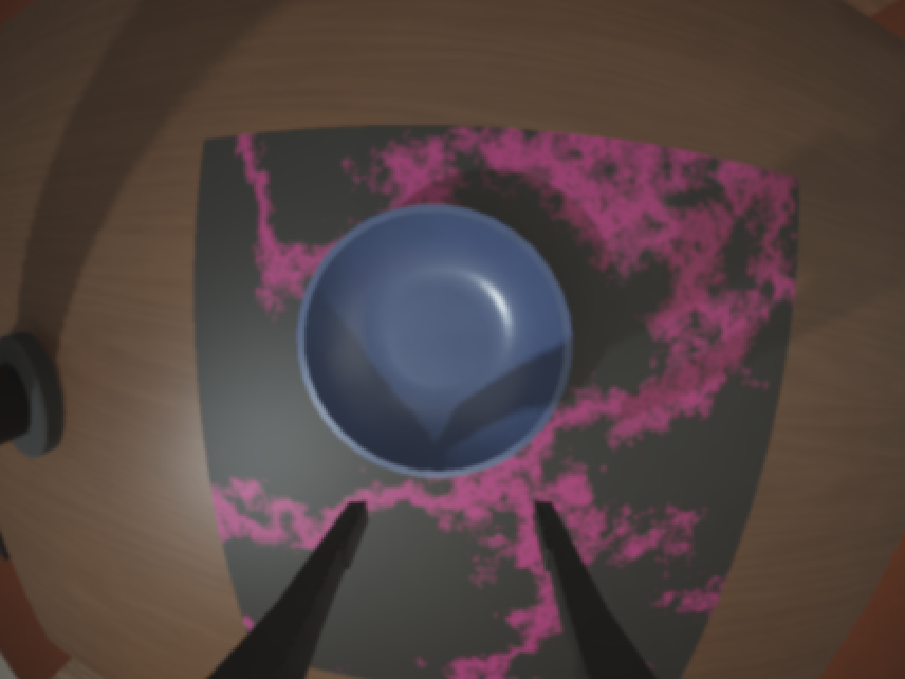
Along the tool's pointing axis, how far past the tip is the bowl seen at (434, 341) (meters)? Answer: 0.045 m.
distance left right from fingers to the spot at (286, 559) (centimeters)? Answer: 9.7 cm to the left.
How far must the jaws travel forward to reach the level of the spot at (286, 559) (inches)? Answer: 2.0 in.
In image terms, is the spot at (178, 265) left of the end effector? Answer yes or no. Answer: Yes.
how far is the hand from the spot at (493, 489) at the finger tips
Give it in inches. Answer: 2.1 in.
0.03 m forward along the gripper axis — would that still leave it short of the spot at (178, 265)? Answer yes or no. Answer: Yes.
